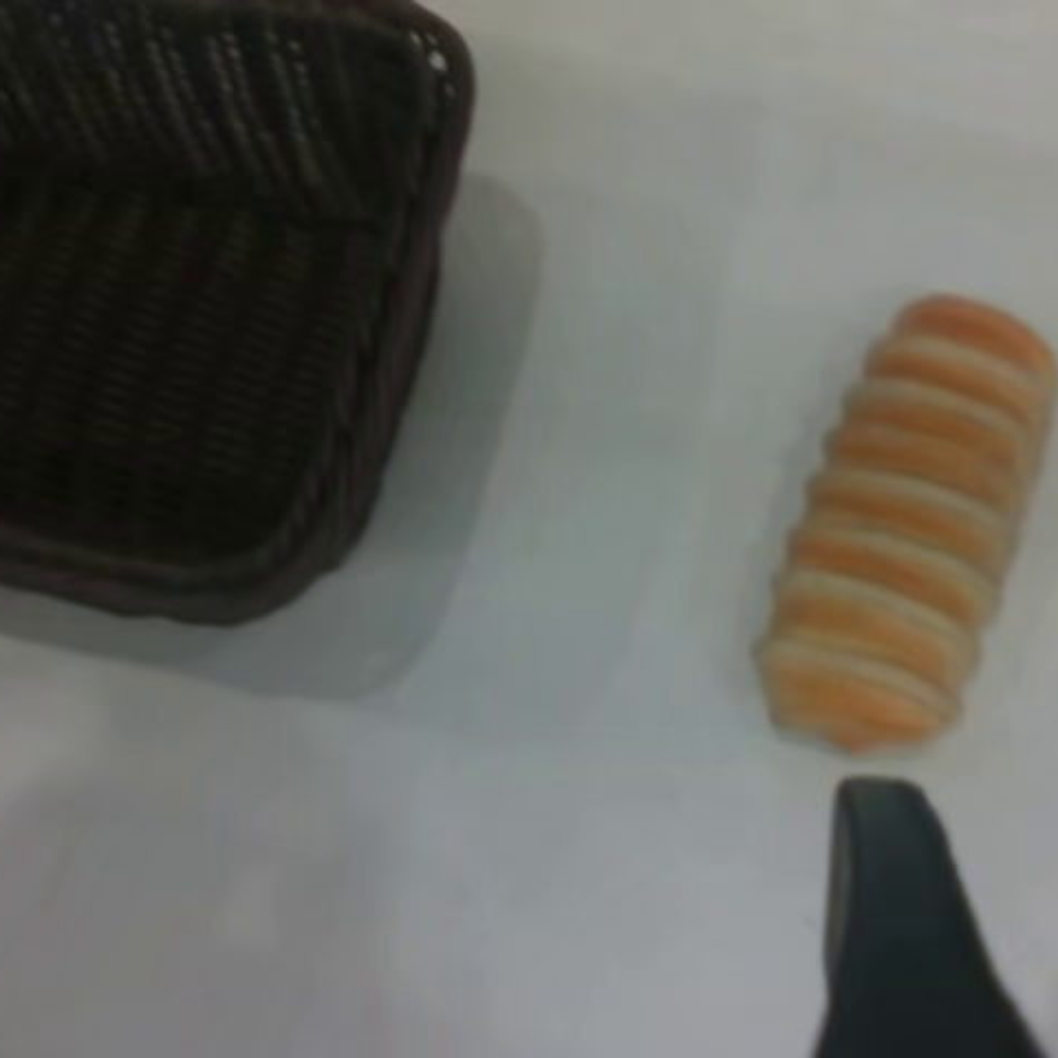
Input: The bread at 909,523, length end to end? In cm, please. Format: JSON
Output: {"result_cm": 14.2}
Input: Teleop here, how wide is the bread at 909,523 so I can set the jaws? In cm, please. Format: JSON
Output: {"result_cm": 6.3}
